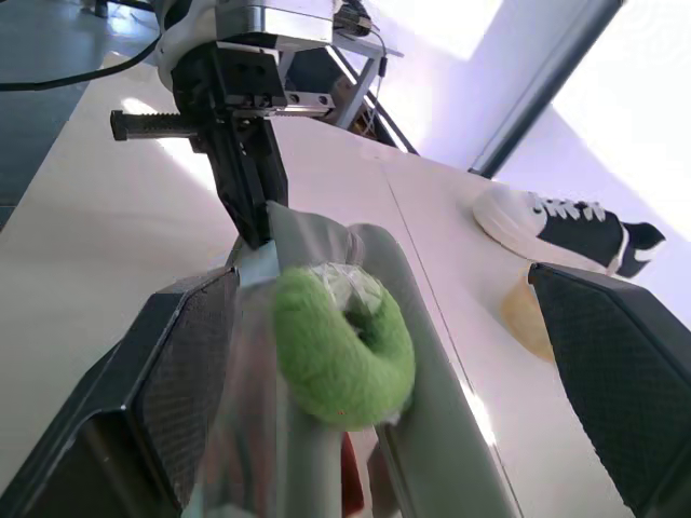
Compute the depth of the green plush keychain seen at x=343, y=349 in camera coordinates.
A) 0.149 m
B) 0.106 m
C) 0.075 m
B)
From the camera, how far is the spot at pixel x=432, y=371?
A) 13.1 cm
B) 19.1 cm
A)
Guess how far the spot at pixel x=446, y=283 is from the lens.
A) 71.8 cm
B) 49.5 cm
B)
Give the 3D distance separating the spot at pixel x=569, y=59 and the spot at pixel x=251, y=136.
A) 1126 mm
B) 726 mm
A)
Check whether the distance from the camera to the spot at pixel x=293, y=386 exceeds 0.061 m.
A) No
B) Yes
B)
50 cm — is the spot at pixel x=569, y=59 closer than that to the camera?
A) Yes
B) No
B)
